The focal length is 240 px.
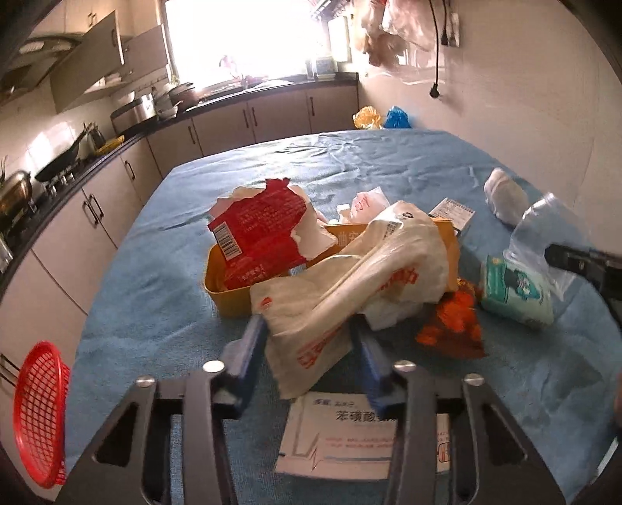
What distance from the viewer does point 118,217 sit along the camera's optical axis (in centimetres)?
91.5

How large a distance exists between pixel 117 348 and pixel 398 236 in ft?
0.78

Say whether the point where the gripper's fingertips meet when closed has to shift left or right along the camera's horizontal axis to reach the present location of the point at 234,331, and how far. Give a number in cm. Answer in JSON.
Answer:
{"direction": "left", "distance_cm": 5.5}

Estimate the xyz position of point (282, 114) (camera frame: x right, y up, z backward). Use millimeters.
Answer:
(-172, 901, -1307)

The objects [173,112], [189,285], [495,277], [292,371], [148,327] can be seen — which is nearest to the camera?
[292,371]

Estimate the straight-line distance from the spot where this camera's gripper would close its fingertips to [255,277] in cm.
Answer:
4.9

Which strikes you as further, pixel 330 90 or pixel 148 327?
pixel 330 90

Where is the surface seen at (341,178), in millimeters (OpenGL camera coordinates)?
(44, 111, -317)

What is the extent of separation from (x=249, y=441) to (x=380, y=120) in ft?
3.57

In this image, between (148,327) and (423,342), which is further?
(148,327)

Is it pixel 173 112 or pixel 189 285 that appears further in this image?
pixel 173 112

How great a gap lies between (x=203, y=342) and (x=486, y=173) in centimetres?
46.8

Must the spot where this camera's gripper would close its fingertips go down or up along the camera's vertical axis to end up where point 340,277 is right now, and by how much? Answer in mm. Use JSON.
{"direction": "up", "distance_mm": 24}

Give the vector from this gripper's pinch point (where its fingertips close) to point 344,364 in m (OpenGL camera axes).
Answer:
(0.022, -0.033, -0.010)

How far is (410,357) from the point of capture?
136mm

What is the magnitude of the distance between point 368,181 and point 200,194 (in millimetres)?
250

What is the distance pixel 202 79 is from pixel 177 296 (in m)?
2.14

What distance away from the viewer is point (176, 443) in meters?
0.10

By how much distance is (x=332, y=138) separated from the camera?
1.481 ft

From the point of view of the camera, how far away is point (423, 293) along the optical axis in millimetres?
115

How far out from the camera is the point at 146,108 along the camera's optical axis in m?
1.09

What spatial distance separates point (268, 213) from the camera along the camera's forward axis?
16.7 centimetres

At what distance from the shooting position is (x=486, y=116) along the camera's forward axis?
0.44m

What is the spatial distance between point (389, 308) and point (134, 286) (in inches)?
9.68

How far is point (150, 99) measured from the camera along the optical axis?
3.631 feet

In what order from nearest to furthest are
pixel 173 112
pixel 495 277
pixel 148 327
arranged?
pixel 495 277 < pixel 148 327 < pixel 173 112

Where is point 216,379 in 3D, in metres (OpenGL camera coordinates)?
(-0.032, -0.041, -0.069)
